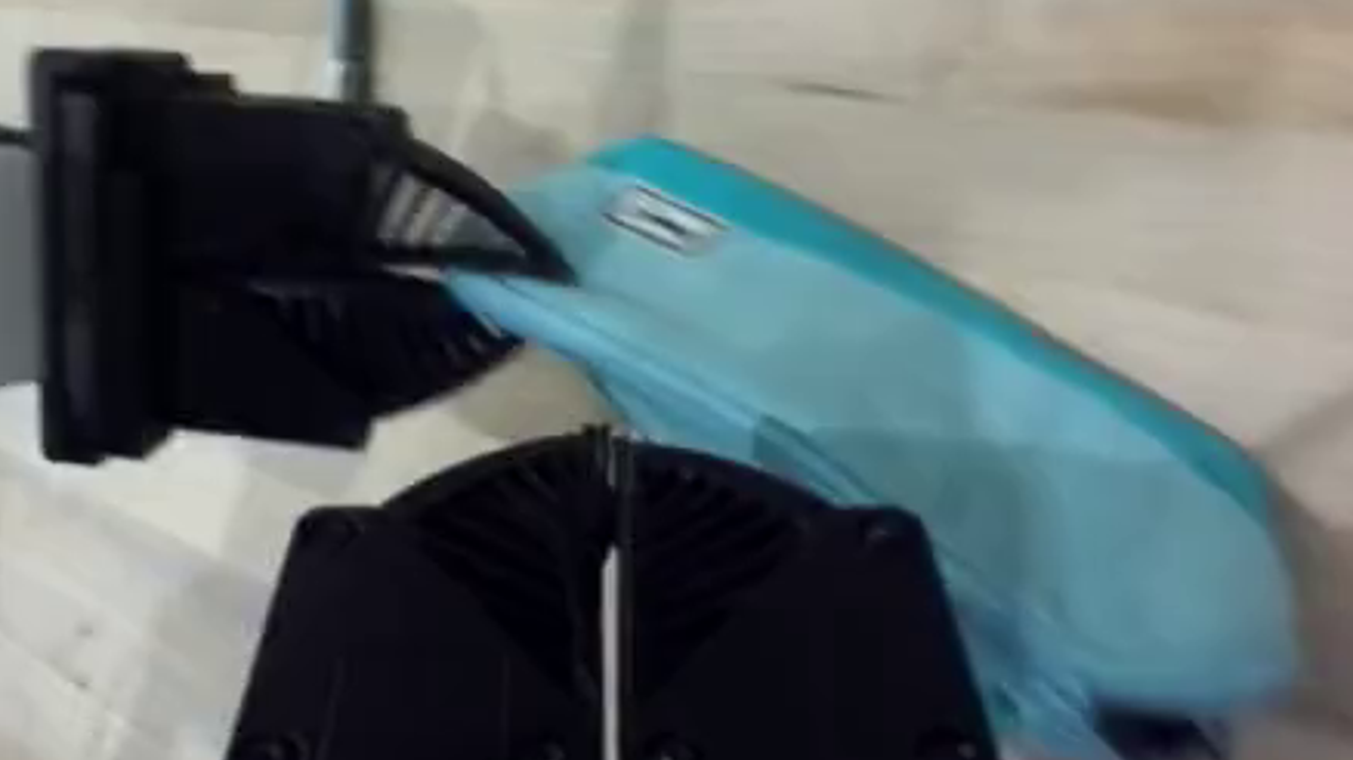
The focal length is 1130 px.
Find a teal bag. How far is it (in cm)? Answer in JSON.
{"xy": [789, 353], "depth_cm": 26.6}
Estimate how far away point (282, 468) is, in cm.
47.0
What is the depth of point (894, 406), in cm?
25.4
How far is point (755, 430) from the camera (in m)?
0.25
